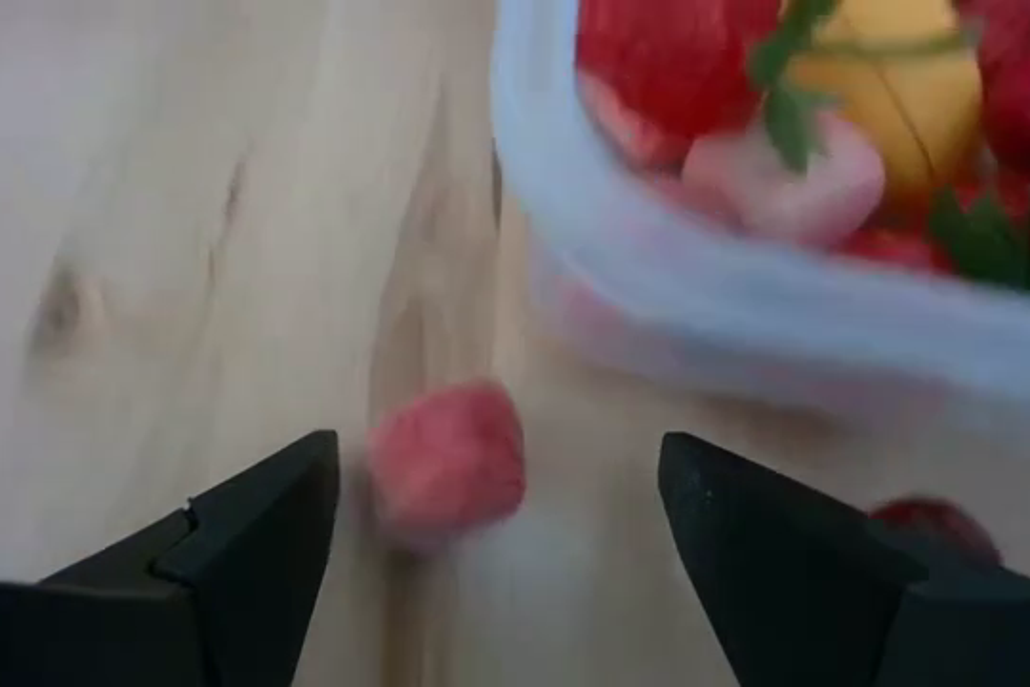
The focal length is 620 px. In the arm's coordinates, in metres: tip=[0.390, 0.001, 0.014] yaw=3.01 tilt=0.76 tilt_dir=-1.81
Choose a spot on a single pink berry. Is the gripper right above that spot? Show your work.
Single pink berry: pixel (445, 464)
Going straight down, the gripper lands at: (503, 458)
Offset right in the picture ≈ -0.012 m
Offset up in the picture ≈ -0.005 m
Picture right, in the arm's axes = (cos(yaw), sin(yaw)) = (cos(3.01), sin(3.01)) = (-0.991, 0.131)
Picture up, in the arm's axes = (-sin(yaw), cos(yaw)) = (-0.131, -0.991)
Move = offset right × picture right + offset up × picture up = -0.012 × (-0.991, 0.131) + (-0.005) × (-0.131, -0.991) = (0.013, 0.003) m
New position = tip + move = (0.390, 0.001) + (0.013, 0.003) = (0.403, 0.004) m
Distance to move = √(0.013² + 0.003²) = 0.013 m
Lined up (within 0.02 m)? 0.013 < 0.02, so yes
